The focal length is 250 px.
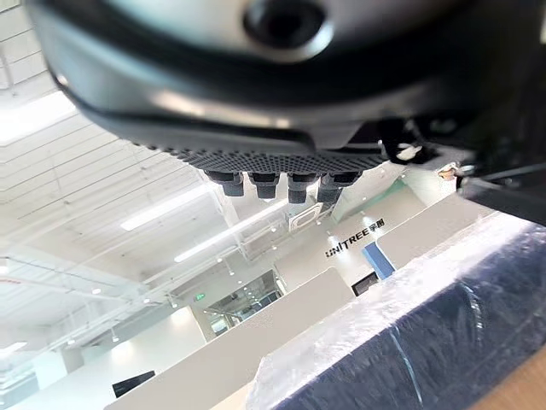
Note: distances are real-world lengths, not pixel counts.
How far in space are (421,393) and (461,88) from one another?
9.9cm

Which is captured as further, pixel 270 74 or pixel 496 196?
pixel 496 196

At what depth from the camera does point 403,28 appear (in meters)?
0.036

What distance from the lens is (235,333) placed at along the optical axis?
2.247ft

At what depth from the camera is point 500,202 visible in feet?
0.230

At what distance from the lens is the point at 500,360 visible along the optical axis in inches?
3.50

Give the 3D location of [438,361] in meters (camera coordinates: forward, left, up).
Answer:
(0.091, -0.056, -0.052)

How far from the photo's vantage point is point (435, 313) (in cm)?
9.7

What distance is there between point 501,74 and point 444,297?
0.277 ft

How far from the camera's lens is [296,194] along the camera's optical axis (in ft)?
0.475

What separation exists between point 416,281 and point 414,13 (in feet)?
0.494

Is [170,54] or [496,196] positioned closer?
[170,54]

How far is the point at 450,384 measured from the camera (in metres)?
0.090

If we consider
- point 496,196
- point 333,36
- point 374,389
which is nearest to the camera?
point 333,36

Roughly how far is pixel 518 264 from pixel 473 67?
9.7cm

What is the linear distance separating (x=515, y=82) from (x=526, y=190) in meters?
0.034

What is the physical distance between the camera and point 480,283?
3.89 inches

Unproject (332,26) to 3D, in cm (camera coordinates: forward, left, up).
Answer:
(3.6, -0.7, 2.7)

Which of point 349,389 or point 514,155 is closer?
point 514,155

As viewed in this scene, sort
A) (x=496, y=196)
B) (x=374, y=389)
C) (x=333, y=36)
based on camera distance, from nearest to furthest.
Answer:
(x=333, y=36) → (x=496, y=196) → (x=374, y=389)

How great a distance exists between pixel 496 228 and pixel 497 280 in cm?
8.5

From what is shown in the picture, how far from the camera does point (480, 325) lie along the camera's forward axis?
9.2 cm

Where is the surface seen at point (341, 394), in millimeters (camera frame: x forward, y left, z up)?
(93, -21, -64)
